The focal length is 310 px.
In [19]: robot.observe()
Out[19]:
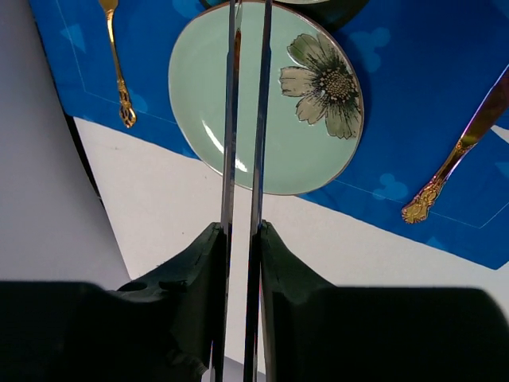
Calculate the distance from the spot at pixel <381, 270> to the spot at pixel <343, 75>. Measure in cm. 26.9 centimetres.
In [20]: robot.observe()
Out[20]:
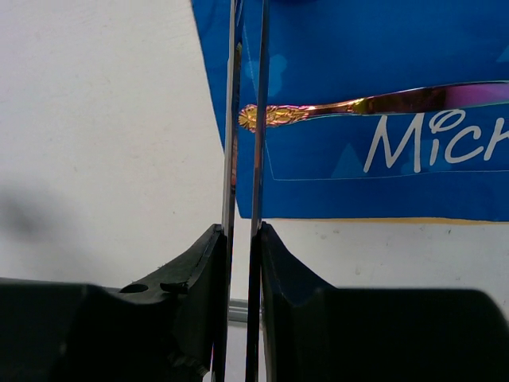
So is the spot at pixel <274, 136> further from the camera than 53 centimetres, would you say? No.
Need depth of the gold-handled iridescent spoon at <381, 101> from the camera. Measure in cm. 24.4 centimetres.
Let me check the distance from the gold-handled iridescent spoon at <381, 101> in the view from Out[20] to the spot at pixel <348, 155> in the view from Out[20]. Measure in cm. 5.2 centimetres.
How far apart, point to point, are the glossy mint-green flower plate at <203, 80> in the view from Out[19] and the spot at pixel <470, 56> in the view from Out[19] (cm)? 22.9 centimetres.
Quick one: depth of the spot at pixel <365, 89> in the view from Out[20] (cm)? 24.4 centimetres.
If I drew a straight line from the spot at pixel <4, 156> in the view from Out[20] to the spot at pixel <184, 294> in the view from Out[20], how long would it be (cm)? 49.9 centimetres.
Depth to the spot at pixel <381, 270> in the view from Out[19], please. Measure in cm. 40.9 centimetres.
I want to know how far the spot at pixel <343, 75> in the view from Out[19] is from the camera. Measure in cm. 25.3 centimetres.
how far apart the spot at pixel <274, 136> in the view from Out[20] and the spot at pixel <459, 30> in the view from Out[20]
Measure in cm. 15.5 centimetres.
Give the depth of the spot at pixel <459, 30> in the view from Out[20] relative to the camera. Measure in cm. 20.7 centimetres.
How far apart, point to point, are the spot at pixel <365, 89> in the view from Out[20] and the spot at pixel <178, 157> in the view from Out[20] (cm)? 19.8 centimetres.
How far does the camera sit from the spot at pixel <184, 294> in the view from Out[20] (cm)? 6.7 centimetres.
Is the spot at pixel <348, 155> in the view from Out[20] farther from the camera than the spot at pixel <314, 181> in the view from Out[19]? No.
